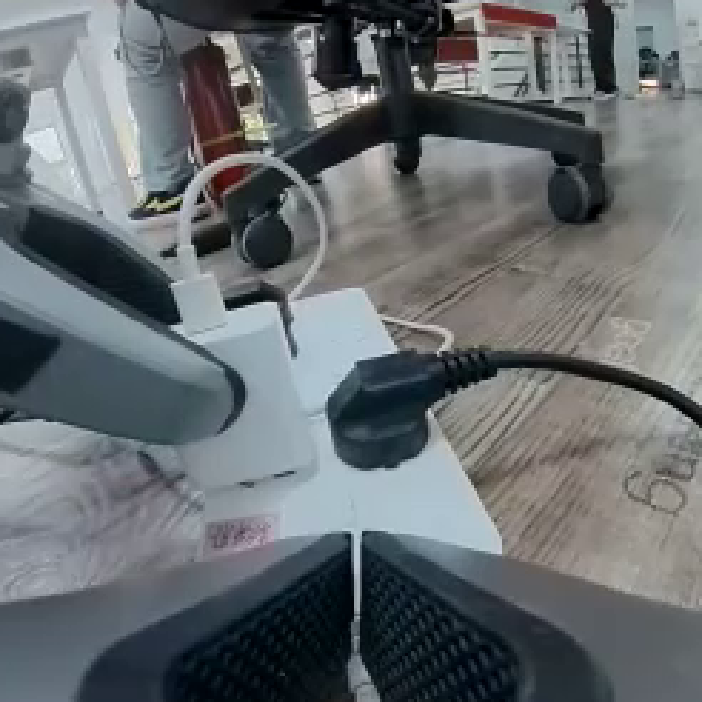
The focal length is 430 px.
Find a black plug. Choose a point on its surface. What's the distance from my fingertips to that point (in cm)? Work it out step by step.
Where the fingertips would meet: at (337, 525), depth ≈ 10.7 cm
Black plug: at (380, 403), depth ≈ 13.8 cm
Forward = object depth - fingertip depth = 13.8 - 10.7 = 3.1 cm
Right of the fingertips ≈ 1.3 cm
Down from the fingertips ≈ -2.7 cm
Distance = sqrt(forward^2 + right^2 + down^2) = sqrt(3.1^2 + 1.3^2 + (-2.7)^2) = 4.3 cm
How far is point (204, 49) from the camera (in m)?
0.893
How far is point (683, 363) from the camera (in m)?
0.197
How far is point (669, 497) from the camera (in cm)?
13.4
